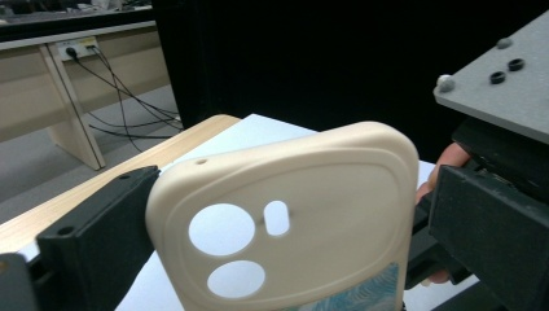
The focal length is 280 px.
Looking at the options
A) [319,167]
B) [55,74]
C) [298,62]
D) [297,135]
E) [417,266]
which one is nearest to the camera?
[319,167]

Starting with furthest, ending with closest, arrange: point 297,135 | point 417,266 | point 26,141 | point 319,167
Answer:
point 26,141 > point 297,135 > point 417,266 > point 319,167

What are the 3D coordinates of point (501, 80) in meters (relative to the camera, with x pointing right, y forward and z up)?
(0.075, 0.091, 0.025)

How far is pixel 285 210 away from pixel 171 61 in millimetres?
1133

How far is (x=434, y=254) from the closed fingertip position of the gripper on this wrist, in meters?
0.076

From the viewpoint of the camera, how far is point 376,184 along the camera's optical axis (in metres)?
0.076

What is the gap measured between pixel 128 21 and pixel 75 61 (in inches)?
19.64

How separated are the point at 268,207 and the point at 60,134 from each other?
73.59 inches

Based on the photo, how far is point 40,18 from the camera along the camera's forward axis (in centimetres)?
125.4

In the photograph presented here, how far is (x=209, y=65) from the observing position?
1.312m

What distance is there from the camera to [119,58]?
58.77 inches

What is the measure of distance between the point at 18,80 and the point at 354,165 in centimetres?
164.4

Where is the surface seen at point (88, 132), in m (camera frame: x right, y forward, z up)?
(-0.999, 1.504, 0.125)

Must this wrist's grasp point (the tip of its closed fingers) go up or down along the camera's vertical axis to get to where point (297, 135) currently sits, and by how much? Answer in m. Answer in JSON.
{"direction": "up", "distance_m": 0.043}

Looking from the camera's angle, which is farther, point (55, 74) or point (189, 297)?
point (55, 74)

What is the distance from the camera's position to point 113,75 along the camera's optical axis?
4.678 feet

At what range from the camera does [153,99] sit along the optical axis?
223.8 centimetres

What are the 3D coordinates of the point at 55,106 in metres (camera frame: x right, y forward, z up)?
(-1.064, 1.353, 0.239)

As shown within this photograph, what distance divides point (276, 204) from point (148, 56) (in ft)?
5.214

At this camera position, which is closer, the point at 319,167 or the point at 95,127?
the point at 319,167

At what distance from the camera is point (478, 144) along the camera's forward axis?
3.93 inches

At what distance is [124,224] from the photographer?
8.1 centimetres

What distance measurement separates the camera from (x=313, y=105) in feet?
3.676

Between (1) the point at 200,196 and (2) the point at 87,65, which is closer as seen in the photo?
(1) the point at 200,196

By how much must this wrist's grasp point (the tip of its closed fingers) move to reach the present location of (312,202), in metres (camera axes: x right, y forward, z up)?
(0.001, -0.040, -0.005)

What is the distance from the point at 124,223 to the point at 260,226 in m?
0.040

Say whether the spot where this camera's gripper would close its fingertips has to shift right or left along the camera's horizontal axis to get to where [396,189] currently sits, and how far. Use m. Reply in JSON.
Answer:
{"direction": "right", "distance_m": 0.025}
